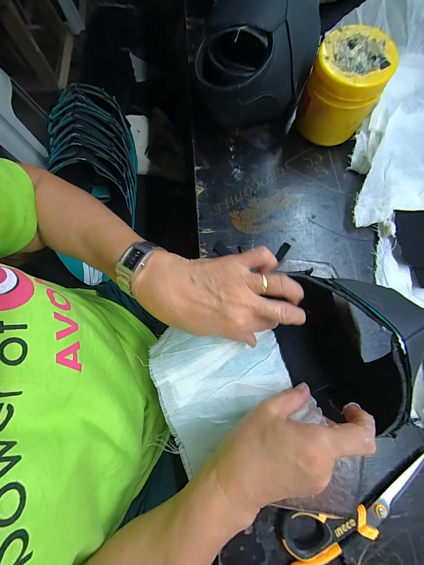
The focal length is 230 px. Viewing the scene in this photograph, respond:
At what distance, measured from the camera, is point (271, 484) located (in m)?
0.184

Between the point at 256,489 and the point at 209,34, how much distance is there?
478 mm

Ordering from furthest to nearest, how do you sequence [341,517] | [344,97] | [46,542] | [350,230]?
[350,230] → [344,97] → [341,517] → [46,542]

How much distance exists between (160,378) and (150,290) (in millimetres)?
117

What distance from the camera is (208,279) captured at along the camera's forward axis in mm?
206

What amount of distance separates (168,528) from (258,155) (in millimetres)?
442

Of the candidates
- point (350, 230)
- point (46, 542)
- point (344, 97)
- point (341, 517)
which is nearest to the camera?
point (46, 542)

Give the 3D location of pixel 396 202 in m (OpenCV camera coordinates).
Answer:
(0.245, -0.106, 0.307)

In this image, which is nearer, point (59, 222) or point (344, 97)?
point (59, 222)

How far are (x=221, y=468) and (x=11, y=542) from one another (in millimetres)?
137

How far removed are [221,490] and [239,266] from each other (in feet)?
0.613

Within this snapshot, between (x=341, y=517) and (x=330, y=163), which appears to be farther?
(x=330, y=163)

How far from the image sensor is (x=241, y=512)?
18.9cm

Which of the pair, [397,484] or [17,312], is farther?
[397,484]

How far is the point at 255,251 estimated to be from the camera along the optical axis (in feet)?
0.688

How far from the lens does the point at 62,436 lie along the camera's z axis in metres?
0.183

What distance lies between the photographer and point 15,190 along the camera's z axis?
228 millimetres

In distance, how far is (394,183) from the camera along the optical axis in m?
0.308

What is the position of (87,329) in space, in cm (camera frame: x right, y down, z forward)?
(-12.6, 4.7, 23.5)

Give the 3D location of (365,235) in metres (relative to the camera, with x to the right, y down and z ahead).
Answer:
(0.214, -0.065, 0.324)

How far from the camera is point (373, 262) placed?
0.314 m

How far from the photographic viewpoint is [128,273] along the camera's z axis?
0.208 meters

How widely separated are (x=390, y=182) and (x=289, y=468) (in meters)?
0.354
